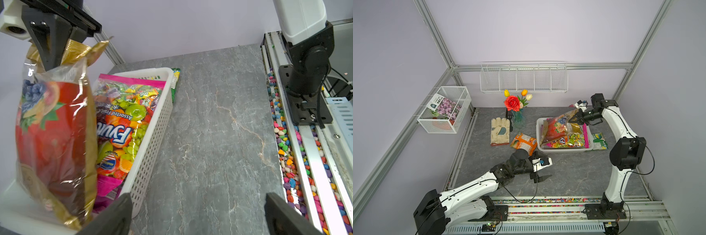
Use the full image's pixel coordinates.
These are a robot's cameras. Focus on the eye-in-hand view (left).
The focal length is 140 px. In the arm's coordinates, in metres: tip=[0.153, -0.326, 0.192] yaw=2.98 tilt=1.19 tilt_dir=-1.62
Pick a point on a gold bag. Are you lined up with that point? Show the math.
Gold bag: pixel (54, 138)
Spot straight below the gripper: (224, 227)
Gap right in the picture: about -0.179 m
Gap up in the picture: about 0.072 m
Picture right, in the arm's axes = (cos(yaw), sin(yaw)) = (cos(2.98), sin(2.98)) = (-0.987, 0.161)
Picture up, in the arm's axes = (-sin(yaw), cos(yaw)) = (-0.161, -0.987)
Move = gap right * picture right + gap up * picture up = -0.179 * (-0.987, 0.161) + 0.072 * (-0.161, -0.987) = (0.165, -0.100) m
Target = tip + move = (0.153, -0.326) + (0.165, -0.100) = (0.318, -0.426) m
Distance to move = sqrt(0.165^2 + (-0.100)^2) = 0.193 m
Lined up (within 0.02 m)? 0.193 >= 0.02, so no
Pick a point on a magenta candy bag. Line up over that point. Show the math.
Magenta candy bag: pixel (125, 120)
Spot straight below the gripper: (224, 227)
Gap right in the picture: about -0.176 m
Gap up in the picture: about 0.171 m
Picture right, in the arm's axes = (cos(yaw), sin(yaw)) = (cos(2.98), sin(2.98)) = (-0.987, 0.161)
Picture up, in the arm's axes = (-sin(yaw), cos(yaw)) = (-0.161, -0.987)
Move = gap right * picture right + gap up * picture up = -0.176 * (-0.987, 0.161) + 0.171 * (-0.161, -0.987) = (0.146, -0.197) m
Target = tip + move = (0.153, -0.326) + (0.146, -0.197) = (0.299, -0.523) m
Distance to move = sqrt(0.146^2 + (-0.197)^2) = 0.245 m
Lined up before moving (within 0.02 m)? 0.245 >= 0.02, so no
